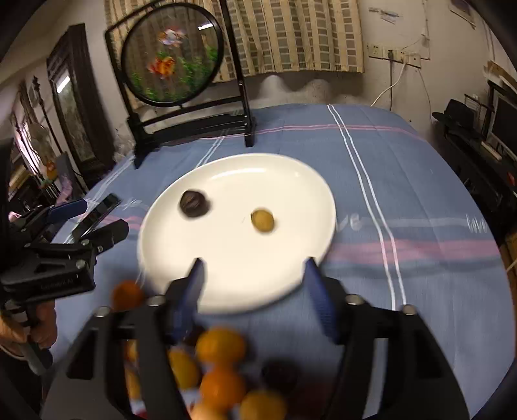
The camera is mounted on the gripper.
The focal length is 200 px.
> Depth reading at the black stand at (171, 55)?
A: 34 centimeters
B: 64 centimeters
A
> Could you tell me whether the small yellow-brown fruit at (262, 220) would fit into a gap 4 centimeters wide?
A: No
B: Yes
B
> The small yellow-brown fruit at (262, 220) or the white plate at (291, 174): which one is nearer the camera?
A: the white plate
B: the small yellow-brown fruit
B
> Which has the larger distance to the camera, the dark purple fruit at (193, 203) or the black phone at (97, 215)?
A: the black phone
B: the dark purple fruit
A
